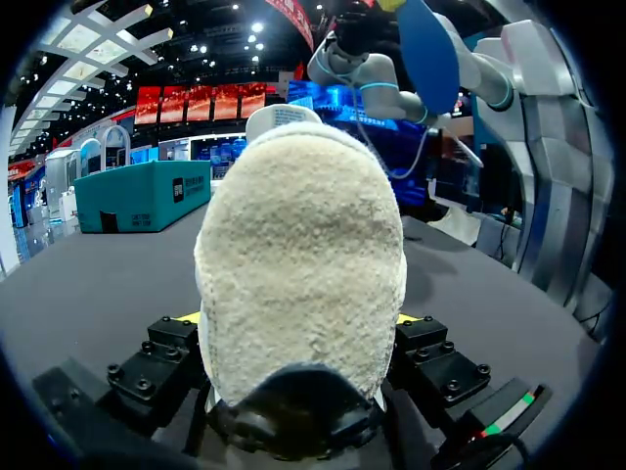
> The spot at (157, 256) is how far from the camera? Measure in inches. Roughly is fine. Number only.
10
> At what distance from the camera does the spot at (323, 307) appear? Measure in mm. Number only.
46
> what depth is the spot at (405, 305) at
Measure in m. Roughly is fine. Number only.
0.17
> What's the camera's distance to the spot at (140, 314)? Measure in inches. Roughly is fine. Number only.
5
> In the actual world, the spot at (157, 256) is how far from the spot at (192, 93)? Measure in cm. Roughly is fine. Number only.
583
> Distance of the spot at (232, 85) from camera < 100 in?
no
